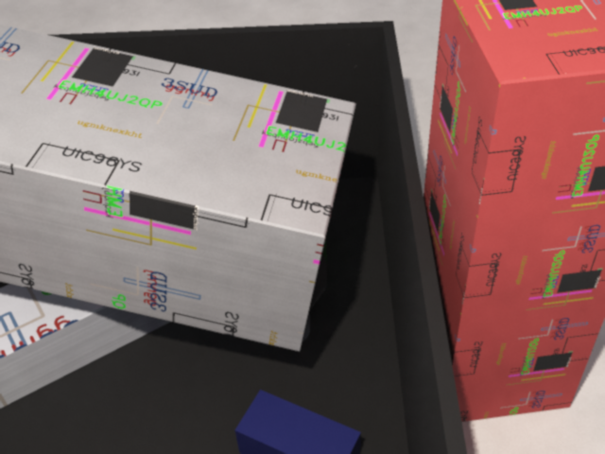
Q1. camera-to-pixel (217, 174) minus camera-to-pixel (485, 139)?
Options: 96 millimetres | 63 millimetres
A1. 63 millimetres

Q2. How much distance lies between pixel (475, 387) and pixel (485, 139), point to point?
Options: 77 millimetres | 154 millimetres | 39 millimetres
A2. 154 millimetres

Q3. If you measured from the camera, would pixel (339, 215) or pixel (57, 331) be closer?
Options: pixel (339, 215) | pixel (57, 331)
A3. pixel (57, 331)

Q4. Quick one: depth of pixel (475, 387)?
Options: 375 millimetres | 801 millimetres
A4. 375 millimetres

